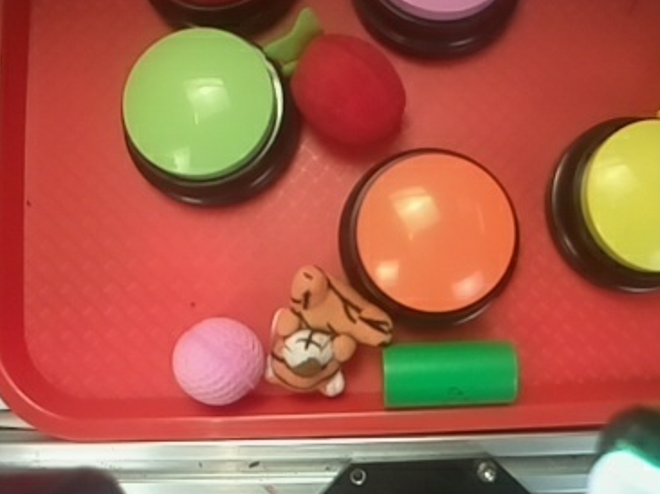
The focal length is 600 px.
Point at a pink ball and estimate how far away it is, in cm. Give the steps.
Position in the image: (220, 361)
Edge pixels: (177, 382), (259, 341)
Apparent size = √((259 − 177)² + (382 − 341)²) = 92 px
True size ≈ 4.1 cm
Distance from the camera = focal length × true size ÷ apparent size = 600 × 4.1 ÷ 92 = 26.7 cm
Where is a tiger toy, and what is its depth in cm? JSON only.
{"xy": [321, 334], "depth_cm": 27.2}
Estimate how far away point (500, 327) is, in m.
0.300
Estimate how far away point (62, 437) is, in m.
0.286
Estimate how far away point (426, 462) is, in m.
0.275
